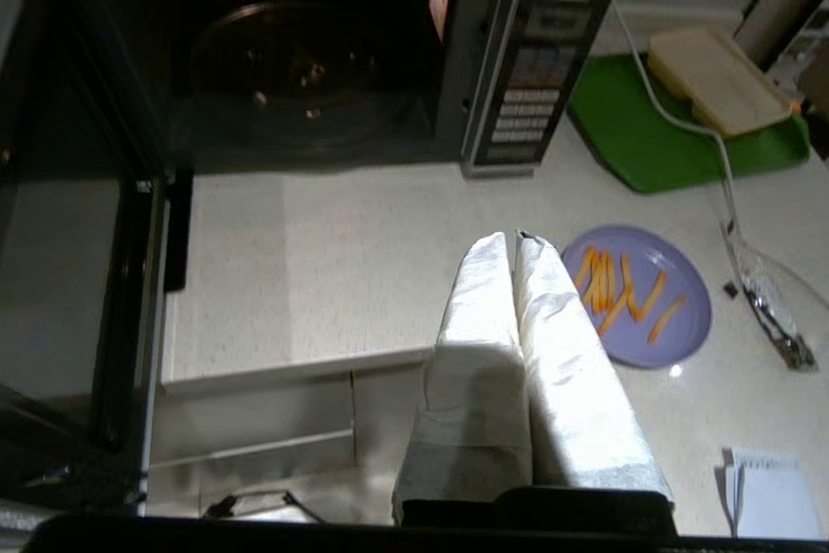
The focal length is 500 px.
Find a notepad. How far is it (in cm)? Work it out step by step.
Location: (771, 492)
Edges: (718, 492), (811, 494)
Size in pixels = sqrt((811 - 718)^2 + (494 - 492)^2) = 93 px
Physical size ≈ 10.1 cm
Distance from the camera = focal length * physical size / size in pixels = 500 * 10.1 / 93 = 54.3 cm
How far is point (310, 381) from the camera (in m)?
0.551
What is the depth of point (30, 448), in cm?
30.9
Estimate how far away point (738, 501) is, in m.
0.510
